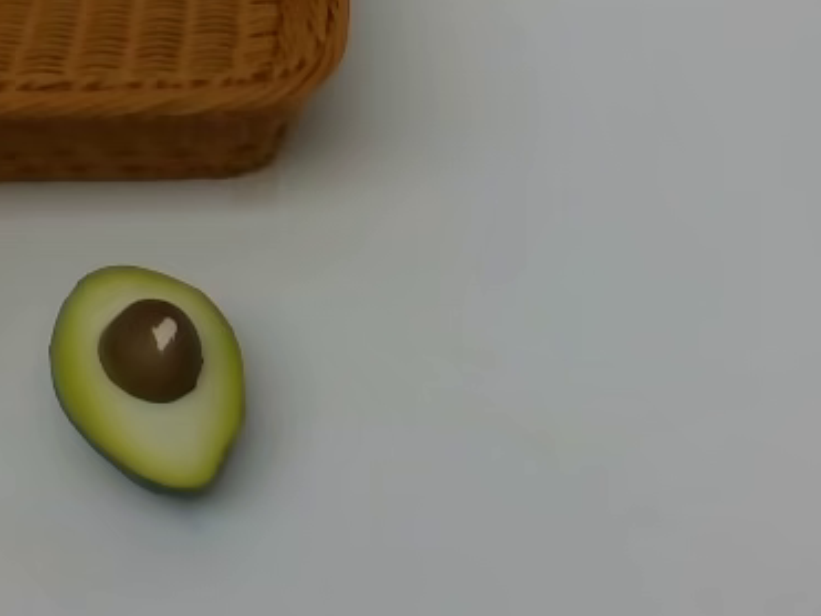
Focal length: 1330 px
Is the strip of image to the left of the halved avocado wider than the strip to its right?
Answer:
no
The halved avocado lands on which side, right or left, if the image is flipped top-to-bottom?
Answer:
left
